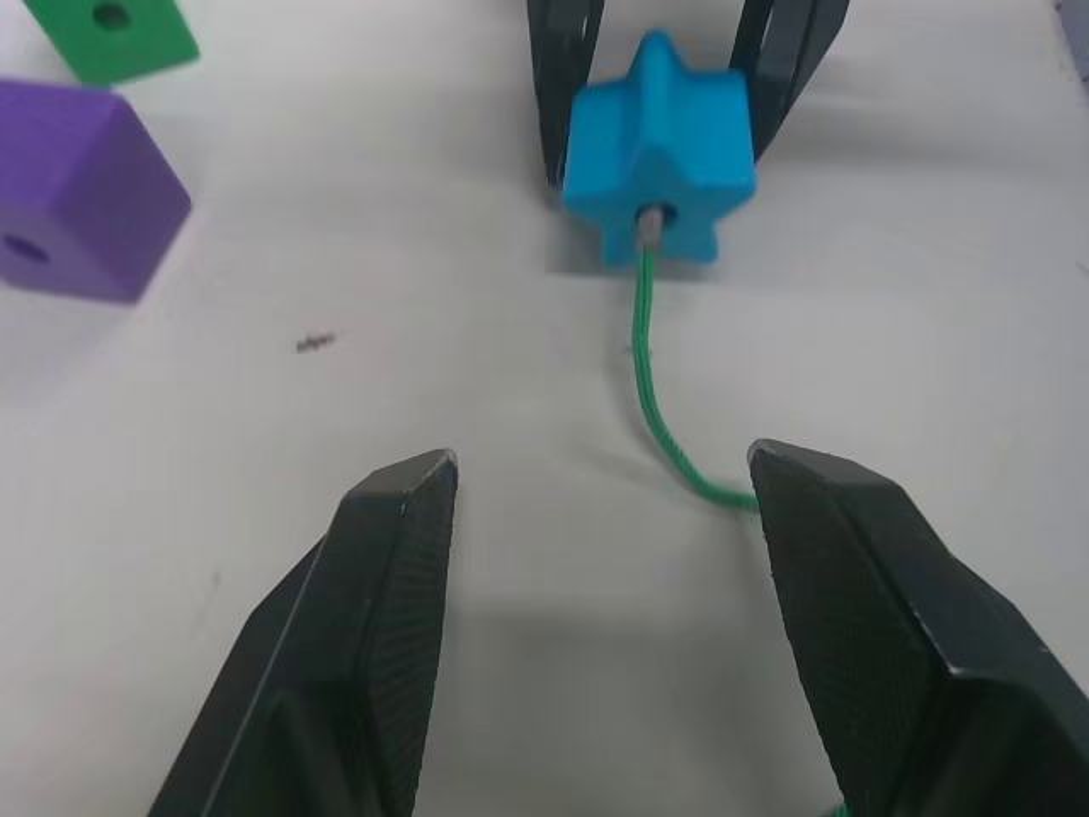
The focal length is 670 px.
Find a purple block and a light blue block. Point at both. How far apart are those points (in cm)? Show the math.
Purple block: at (96, 205), depth ≈ 11.7 cm
Light blue block: at (659, 137), depth ≈ 10.5 cm
Difference in the image plane ≈ 9.7 cm
Depth difference = 11.7 - 10.5 = 1.2 cm
Distance = sqrt(difference in the image plane^2 + depth difference^2) = sqrt(9.7^2 + 1.2^2) = 9.8 cm
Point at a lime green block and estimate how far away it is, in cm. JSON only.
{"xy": [111, 41], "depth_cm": 15.3}
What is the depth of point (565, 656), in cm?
9.8
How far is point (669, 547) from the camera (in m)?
0.107
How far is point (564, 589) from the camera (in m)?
0.104
